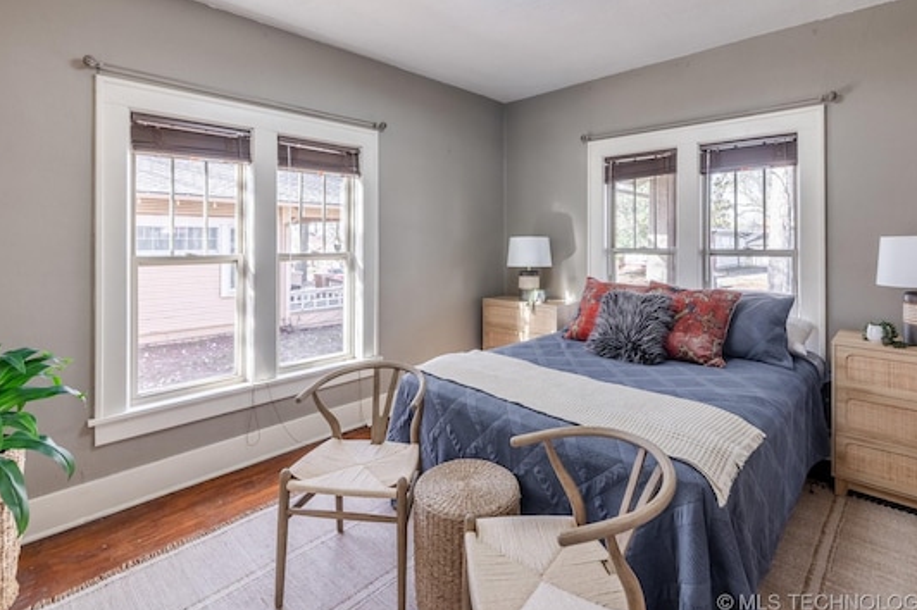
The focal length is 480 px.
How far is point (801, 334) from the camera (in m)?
2.746
